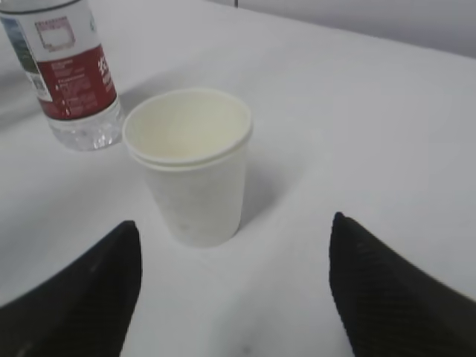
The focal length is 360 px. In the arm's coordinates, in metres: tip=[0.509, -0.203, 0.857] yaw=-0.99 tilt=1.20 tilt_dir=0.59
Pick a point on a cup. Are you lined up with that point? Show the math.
Cup: pixel (190, 164)
Spot straight below the gripper: (238, 350)
Error right in the image ~ -0.023 m
Error up in the image ~ 0.069 m
Image right, in the arm's axes = (cos(yaw), sin(yaw)) = (cos(-0.99), sin(-0.99)) = (0.549, -0.836)
Image up, in the arm's axes = (-sin(yaw), cos(yaw)) = (0.836, 0.549)
Move = error right * image right + error up * image up = -0.023 * (0.549, -0.836) + 0.069 * (0.836, 0.549) = (0.045, 0.057) m
Target = tip + move = (0.509, -0.203) + (0.045, 0.057) = (0.554, -0.146) m
Distance to move = sqrt(0.045**2 + 0.057**2) = 0.073 m
Lined up (within 0.02 m)? 0.073 >= 0.02, so no
